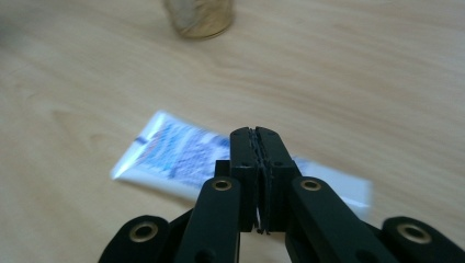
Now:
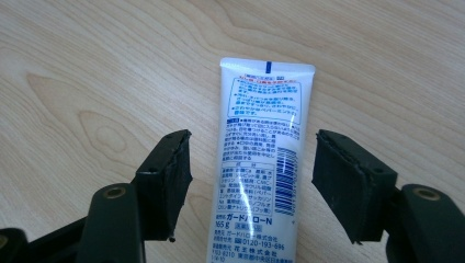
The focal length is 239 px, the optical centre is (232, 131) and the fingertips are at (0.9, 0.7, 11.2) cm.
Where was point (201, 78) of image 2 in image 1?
[193, 104]
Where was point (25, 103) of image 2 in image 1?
[49, 132]
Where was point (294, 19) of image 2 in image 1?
[266, 59]
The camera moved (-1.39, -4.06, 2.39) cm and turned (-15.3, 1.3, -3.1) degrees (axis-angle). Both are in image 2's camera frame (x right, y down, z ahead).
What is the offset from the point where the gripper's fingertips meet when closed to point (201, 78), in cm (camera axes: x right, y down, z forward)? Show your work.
Same point in image 1: (193, 104)
Lens distortion: small
Without the rotation = (193, 104) rotated by (15.3, -1.3, 3.1) degrees = (188, 33)
Shift in y = 33 - 78 = -45 px
Pixels from centre = 33 - 131 = -98 px
Depth = (focal length * move down - pixels from centre * move ahead) / shift = (239 * (-4.06) - (-98) * 2.39) / (-45) = (-970.34 - (-234.22)) / (-45) = -736.12 / (-45) = 16.4 cm
Right of the camera = (x - centre x) * depth / focal length = (201 - 232) * 16.4 / 239 = -2.1 cm
Down from the camera = (y - centre y) * depth / focal length = (78 - 131) * 16.4 / 239 = -3.6 cm
Offset = (right, down, depth) - fingertips = (-2.1, -3.6, 16.4) - (0.9, 0.7, 11.2) = (-3.0, -4.3, 5.2) cm
If I closed now, would that point be between the fingertips? no
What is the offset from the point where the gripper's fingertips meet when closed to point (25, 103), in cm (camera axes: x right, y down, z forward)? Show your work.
Same point in image 1: (49, 132)
Lens distortion: small
Without the rotation = (49, 132) rotated by (15.3, -1.3, 3.1) degrees = (34, 55)
Shift in y = 55 - 103 = -48 px
Pixels from centre = 55 - 131 = -76 px
Depth = (focal length * move down - pixels from centre * move ahead) / shift = (239 * (-4.06) - (-76) * 2.39) / (-48) = (-970.34 - (-181.64)) / (-48) = -788.7 / (-48) = 16.4 cm
Right of the camera = (x - centre x) * depth / focal length = (25 - 232) * 16.4 / 239 = -14.2 cm
Down from the camera = (y - centre y) * depth / focal length = (103 - 131) * 16.4 / 239 = -1.9 cm
Offset = (right, down, depth) - fingertips = (-14.2, -1.9, 16.4) - (0.9, 0.7, 11.2) = (-15.1, -2.6, 5.2) cm
If I closed now, would that point be between the fingertips? no
